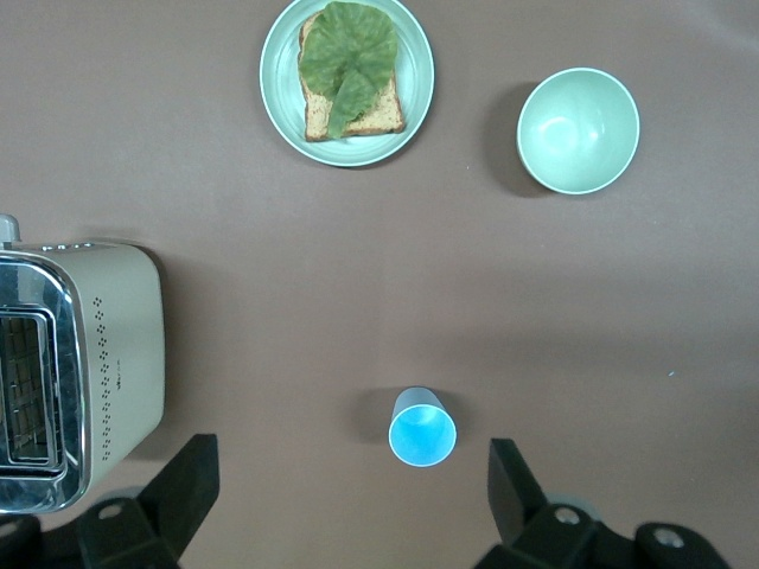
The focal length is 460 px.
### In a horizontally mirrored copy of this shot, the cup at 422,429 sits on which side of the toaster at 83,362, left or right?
left

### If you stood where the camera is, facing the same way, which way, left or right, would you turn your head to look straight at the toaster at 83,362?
left

